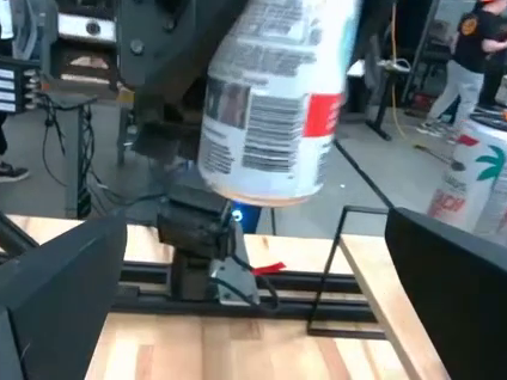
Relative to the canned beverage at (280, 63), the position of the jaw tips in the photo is lower.
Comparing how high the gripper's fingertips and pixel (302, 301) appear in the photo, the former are higher.
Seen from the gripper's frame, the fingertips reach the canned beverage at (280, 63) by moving 8 mm to the right, 40 mm up and 45 mm forward.
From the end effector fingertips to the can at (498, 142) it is 287 mm.
